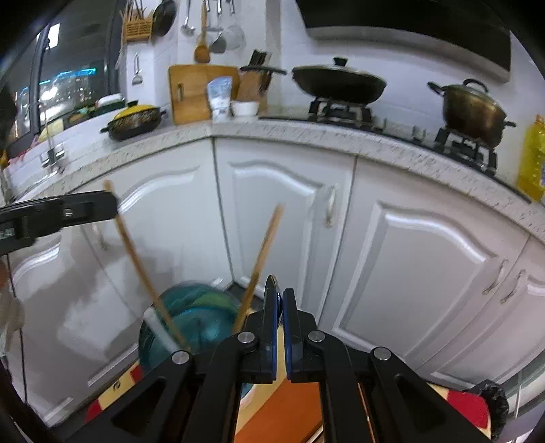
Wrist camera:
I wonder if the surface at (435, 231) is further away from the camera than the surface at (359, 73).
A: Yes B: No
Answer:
B
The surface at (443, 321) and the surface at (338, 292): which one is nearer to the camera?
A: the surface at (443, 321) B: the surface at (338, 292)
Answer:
A
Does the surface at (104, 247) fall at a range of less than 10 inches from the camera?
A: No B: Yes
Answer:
A
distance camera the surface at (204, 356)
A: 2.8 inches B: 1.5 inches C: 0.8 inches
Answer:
A
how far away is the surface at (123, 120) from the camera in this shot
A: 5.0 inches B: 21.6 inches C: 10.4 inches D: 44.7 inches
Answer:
B
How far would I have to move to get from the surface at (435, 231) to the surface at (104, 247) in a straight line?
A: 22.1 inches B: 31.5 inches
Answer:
B
